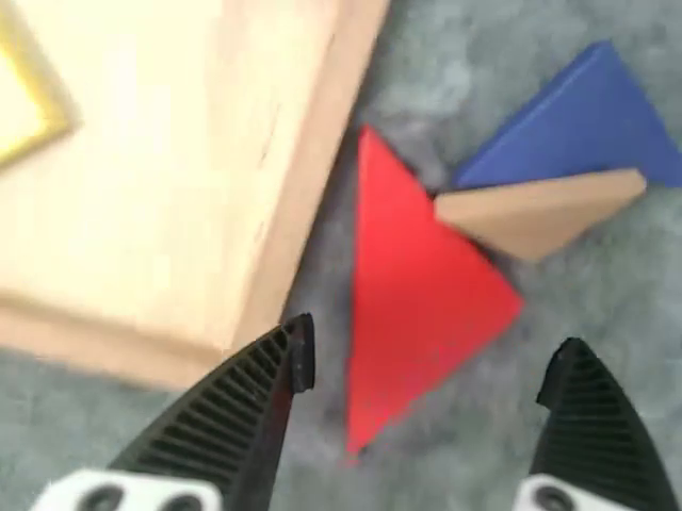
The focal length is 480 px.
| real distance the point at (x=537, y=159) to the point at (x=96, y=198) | 12 centimetres |
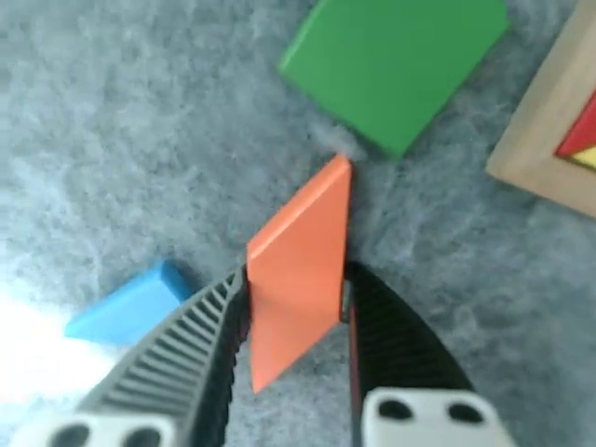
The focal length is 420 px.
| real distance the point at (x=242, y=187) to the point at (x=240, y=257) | 2 centimetres |
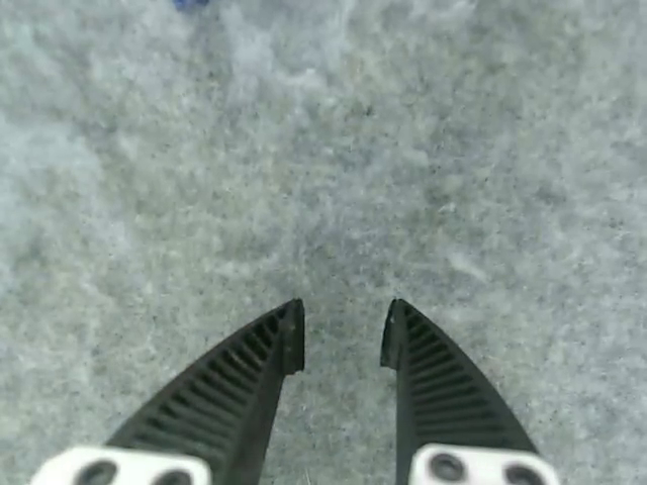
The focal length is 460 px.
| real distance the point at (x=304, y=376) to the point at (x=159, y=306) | 5 centimetres |
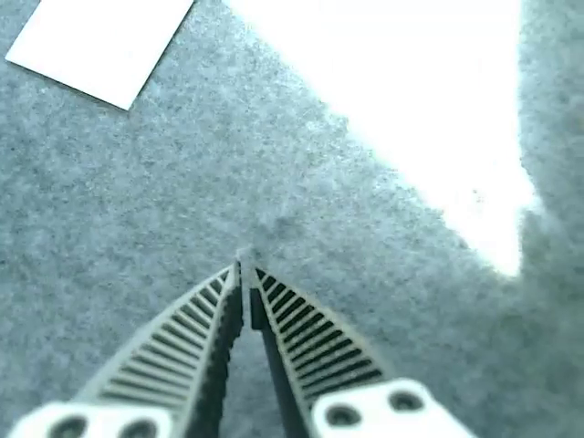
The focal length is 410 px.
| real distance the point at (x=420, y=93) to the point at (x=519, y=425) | 12 centimetres |
